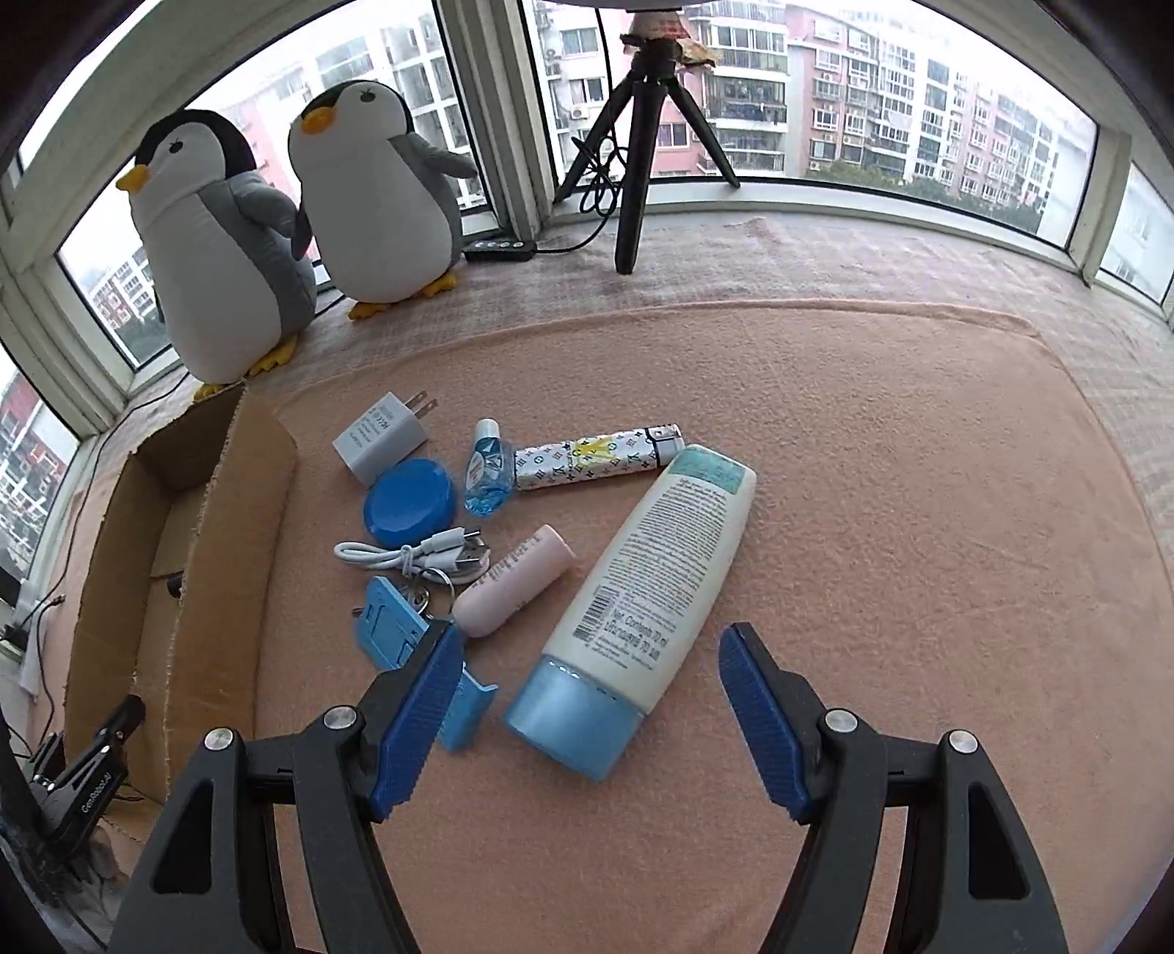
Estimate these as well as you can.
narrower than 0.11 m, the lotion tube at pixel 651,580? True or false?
True.
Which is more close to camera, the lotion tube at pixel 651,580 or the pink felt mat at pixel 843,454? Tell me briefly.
Closer: the lotion tube
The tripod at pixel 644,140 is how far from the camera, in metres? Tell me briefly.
Approximately 0.245 m.
